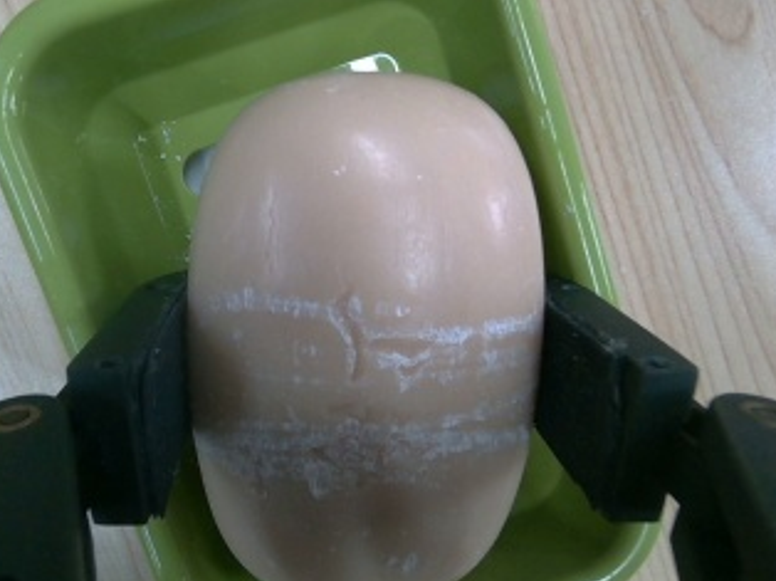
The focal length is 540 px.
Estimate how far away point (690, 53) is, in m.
0.128
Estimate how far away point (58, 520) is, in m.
0.051
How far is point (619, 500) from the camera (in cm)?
7.1
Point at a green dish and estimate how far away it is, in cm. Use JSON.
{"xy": [122, 77], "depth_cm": 9.7}
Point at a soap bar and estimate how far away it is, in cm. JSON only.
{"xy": [366, 285], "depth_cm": 7.1}
